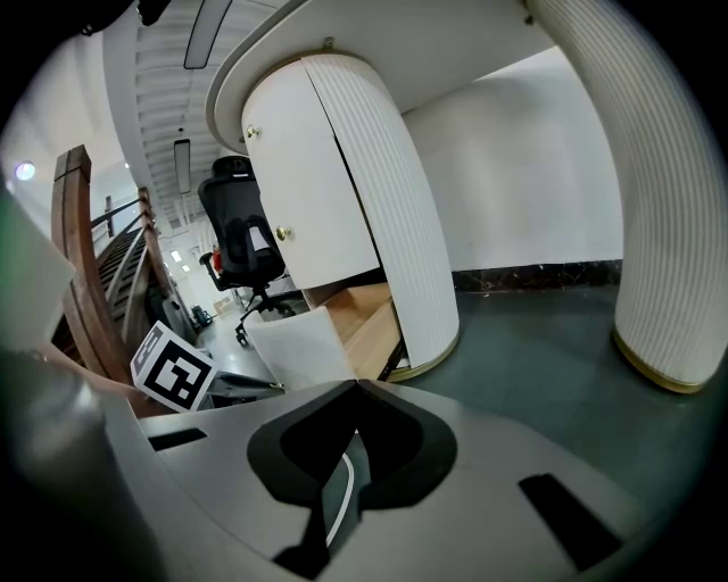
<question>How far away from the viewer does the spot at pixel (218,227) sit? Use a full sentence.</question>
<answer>Looking through the camera, the spot at pixel (218,227) is about 775 mm away.</answer>
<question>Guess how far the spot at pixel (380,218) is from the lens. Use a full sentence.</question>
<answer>The camera is separated from the spot at pixel (380,218) by 248 mm.</answer>
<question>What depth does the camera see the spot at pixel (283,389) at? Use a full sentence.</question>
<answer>Along the camera's viewing axis, the spot at pixel (283,389) is 241 mm out.</answer>
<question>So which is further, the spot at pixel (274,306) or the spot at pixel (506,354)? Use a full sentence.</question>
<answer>Looking at the spot at pixel (274,306) and the spot at pixel (506,354), the one further back is the spot at pixel (274,306).</answer>
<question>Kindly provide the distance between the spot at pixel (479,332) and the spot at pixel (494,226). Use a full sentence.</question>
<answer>The estimated distance from the spot at pixel (494,226) to the spot at pixel (479,332) is 336 mm.</answer>
